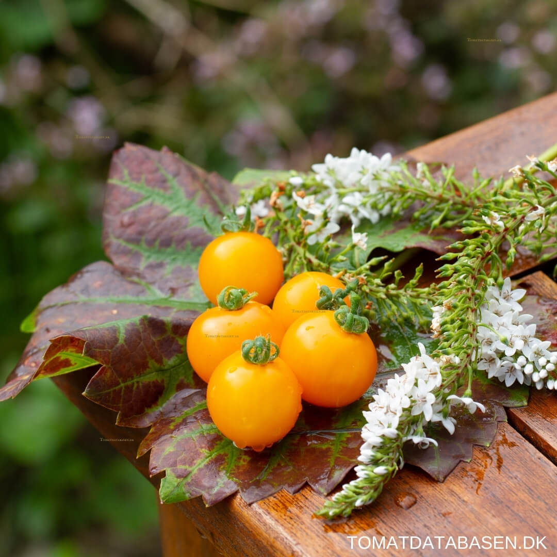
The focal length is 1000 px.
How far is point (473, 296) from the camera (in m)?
0.309
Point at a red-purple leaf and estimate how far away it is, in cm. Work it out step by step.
Location: (161, 217)
Endpoints: (151, 149), (173, 296)
Span in the image = √((173 − 151)² + (296 − 149)²) = 149 px
Physical span ≈ 5.7 cm
Depth = focal length × physical span ÷ span in the image = 1000 × 5.7 ÷ 149 = 38.3 cm
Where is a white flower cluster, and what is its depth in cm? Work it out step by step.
Location: (416, 404)
Endpoints: (355, 469), (458, 359)
Span in the image = √((458 − 355)² + (469 − 359)²) = 151 px
Physical span ≈ 4.4 cm
Depth = focal length × physical span ÷ span in the image = 1000 × 4.4 ÷ 151 = 29.1 cm
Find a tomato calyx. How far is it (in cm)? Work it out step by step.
Location: (351, 316)
Endpoints: (350, 292), (355, 333)
Span in the image = √((355 − 350)² + (333 − 292)²) = 41 px
Physical span ≈ 1.3 cm
Depth = focal length × physical span ÷ span in the image = 1000 × 1.3 ÷ 41 = 31.7 cm
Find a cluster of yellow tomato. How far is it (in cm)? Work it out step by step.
Location: (282, 327)
Endpoints: (223, 235), (300, 410)
Span in the image = √((300 − 223)² + (410 − 235)²) = 191 px
Physical span ≈ 5.9 cm
Depth = focal length × physical span ÷ span in the image = 1000 × 5.9 ÷ 191 = 30.9 cm
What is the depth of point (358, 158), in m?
0.363
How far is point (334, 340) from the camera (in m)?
0.304
